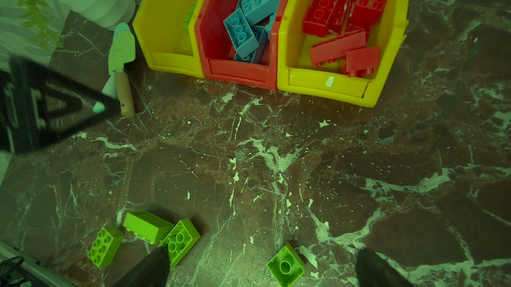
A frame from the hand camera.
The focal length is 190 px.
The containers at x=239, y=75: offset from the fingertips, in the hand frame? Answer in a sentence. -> To land the fingertips on the containers at x=239, y=75, translate the gripper 26 millimeters left, 51 millimeters up and 225 millimeters forward.
